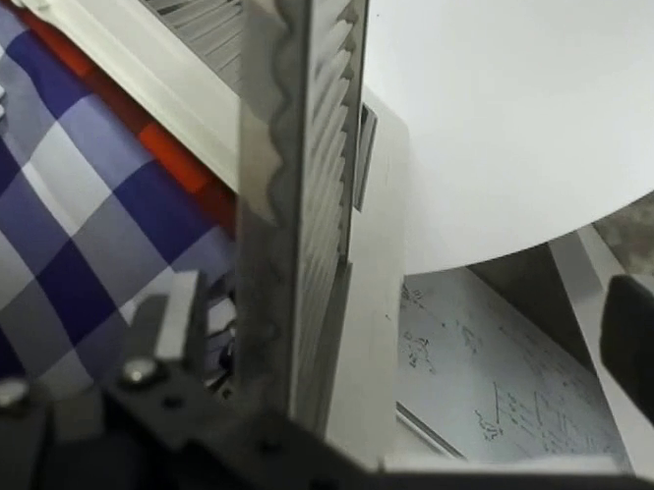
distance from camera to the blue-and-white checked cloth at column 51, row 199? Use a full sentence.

The z-distance from the camera to the blue-and-white checked cloth at column 51, row 199 is 13.9in.

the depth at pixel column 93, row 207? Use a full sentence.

Seen from the camera, pixel column 93, row 207 lies at a depth of 13.5in.

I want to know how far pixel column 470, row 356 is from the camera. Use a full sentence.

The distance from the camera to pixel column 470, row 356 comes out to 50.4in.

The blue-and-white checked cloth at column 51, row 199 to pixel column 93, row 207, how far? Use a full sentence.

Measured in 3D, the distance from the blue-and-white checked cloth at column 51, row 199 to pixel column 93, row 207 is 1.1in.

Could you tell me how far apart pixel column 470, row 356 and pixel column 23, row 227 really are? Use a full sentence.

A string stretched from pixel column 470, row 356 to pixel column 23, row 227 would measure 40.1in.

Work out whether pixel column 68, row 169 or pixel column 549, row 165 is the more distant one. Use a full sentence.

For pixel column 68, row 169 versus pixel column 549, row 165, the deeper object is pixel column 549, row 165.

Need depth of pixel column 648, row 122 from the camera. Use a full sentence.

Along the camera's viewing axis, pixel column 648, row 122 is 24.2in out.

